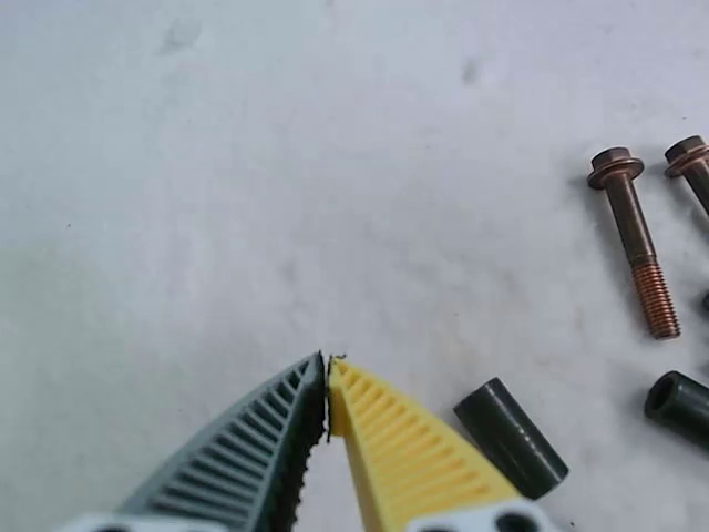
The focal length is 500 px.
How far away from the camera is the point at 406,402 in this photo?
106 mm

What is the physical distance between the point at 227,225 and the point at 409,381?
0.085 meters

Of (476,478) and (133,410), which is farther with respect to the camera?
(133,410)

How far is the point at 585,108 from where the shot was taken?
203mm

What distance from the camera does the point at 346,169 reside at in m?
0.191

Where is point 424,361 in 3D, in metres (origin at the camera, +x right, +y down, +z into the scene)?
(0.023, 0.031, 0.165)

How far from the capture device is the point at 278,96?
20.4 centimetres

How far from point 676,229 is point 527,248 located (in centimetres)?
5.5

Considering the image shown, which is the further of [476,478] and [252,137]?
[252,137]

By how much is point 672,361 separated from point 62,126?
0.240 metres

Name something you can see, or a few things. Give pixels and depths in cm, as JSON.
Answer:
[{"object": "sleeve", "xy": [511, 436], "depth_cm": 14.5}]

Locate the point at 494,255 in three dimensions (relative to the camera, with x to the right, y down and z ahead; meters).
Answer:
(0.049, -0.005, 0.177)

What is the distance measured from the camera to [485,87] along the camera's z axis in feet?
0.680

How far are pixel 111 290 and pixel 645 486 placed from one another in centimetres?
18.3

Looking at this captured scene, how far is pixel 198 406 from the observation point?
16.3 cm

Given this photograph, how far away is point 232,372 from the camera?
16.6 centimetres

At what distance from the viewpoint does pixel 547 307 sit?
0.558 ft
